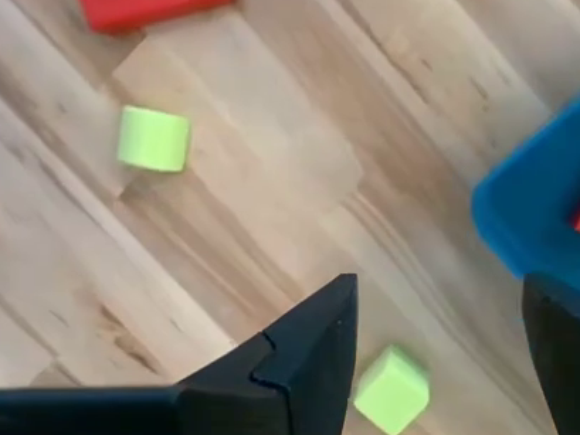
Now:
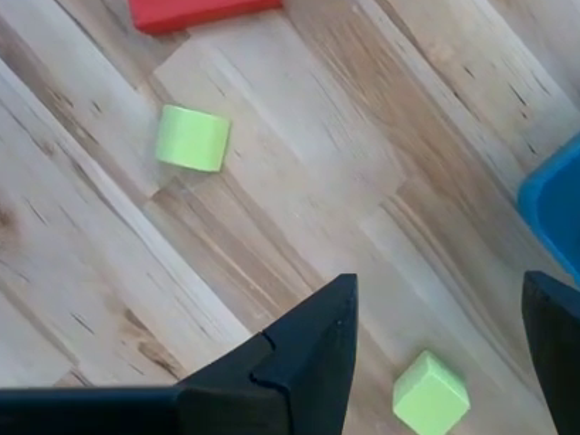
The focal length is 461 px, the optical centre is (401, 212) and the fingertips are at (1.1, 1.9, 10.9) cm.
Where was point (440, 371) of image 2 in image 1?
[401, 364]
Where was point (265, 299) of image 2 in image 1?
[232, 294]
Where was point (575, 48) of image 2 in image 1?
[537, 37]
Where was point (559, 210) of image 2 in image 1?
[521, 205]
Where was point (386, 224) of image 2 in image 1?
[347, 221]
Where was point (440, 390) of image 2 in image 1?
[401, 383]
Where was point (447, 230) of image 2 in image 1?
[409, 226]
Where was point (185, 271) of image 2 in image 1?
[154, 268]
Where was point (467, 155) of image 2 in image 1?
[426, 150]
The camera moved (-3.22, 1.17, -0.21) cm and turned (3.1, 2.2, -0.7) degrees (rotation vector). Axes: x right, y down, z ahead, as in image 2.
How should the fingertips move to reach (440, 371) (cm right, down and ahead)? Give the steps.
In image 1: (401, 364)
Lens distortion: small
Without the rotation = (401, 364) rotated by (-3.1, -2.2, 0.7) degrees = (381, 392)
Disparity in x = 381 - 440 = -59 px
Pixels from centre = 381 - 401 = -20 px
Depth = (focal length × move right - pixels from centre × move ahead) / disparity = (461 × (-3.22) - (-20) × (-0.21)) / (-59) = (-1484.42 - 4.2) / (-59) = -1488.62 / (-59) = 25.2 cm
Right of the camera = (x - centre x) × depth / focal length = (440 - 401) × 25.2 / 461 = 2.1 cm
Down from the camera = (y - centre y) × depth / focal length = (371 - 212) × 25.2 / 461 = 8.7 cm
Offset = (right, down, depth) - fingertips = (2.1, 8.7, 25.2) - (1.1, 1.9, 10.9) = (1.0, 6.8, 14.3) cm
Is that point where the fingertips would close? no
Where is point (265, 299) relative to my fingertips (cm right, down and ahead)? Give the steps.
In image 1: (232, 294)
Lens distortion: small
Without the rotation = (232, 294) rotated by (-3.1, -2.2, 0.7) degrees = (208, 319)
Disparity in x = 208 - 265 = -57 px
Pixels from centre = 208 - 401 = -193 px
Depth = (focal length × move right - pixels from centre × move ahead) / disparity = (461 × (-3.22) - (-193) × (-0.21)) / (-57) = (-1484.42 - 40.53) / (-57) = -1524.95 / (-57) = 26.8 cm
Right of the camera = (x - centre x) × depth / focal length = (265 - 401) × 26.8 / 461 = -7.9 cm
Down from the camera = (y - centre y) × depth / focal length = (299 - 212) × 26.8 / 461 = 5.1 cm
Offset = (right, down, depth) - fingertips = (-7.9, 5.1, 26.8) - (1.1, 1.9, 10.9) = (-9.0, 3.2, 15.9) cm
Is that point where the fingertips would close? no
